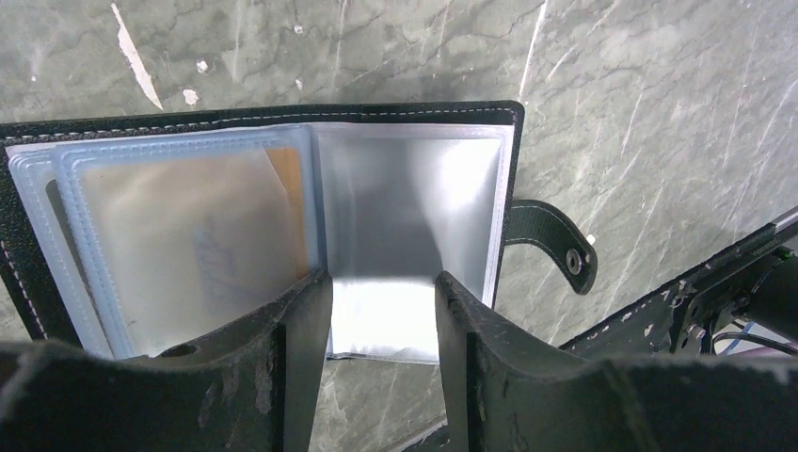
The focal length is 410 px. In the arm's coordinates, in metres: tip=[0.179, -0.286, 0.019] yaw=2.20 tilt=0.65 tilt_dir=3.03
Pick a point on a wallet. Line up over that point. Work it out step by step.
Wallet: at (175, 212)
Where the gripper would land: (381, 275)
Gap right in the picture: about -0.062 m
Gap up in the picture: about 0.033 m
Picture right, in the arm's axes = (cos(yaw), sin(yaw)) = (cos(2.20), sin(2.20)) = (-0.589, 0.808)
Picture up, in the arm's axes = (-sin(yaw), cos(yaw)) = (-0.808, -0.589)
Move = gap right * picture right + gap up * picture up = -0.062 * (-0.589, 0.808) + 0.033 * (-0.808, -0.589) = (0.010, -0.070) m
Goal = tip + move = (0.179, -0.286) + (0.010, -0.070) = (0.189, -0.356) m
Length of the move = sqrt(0.010^2 + (-0.070)^2) = 0.071 m
Lined up to begin with (within 0.02 m)? 0.071 >= 0.02, so no
